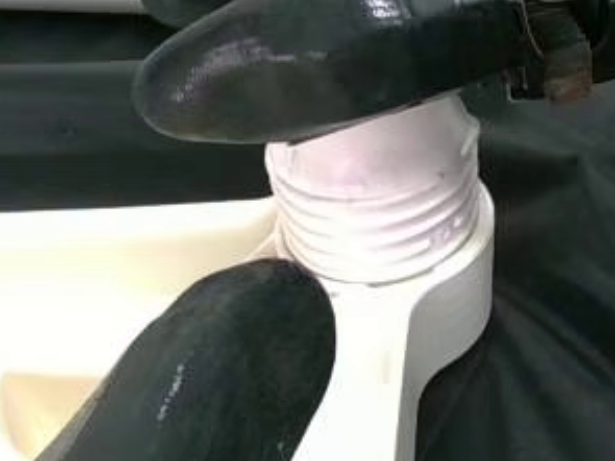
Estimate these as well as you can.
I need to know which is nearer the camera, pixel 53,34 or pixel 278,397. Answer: pixel 278,397
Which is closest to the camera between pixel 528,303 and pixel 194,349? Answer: pixel 194,349
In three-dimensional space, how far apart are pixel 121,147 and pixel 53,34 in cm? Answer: around 8.3cm
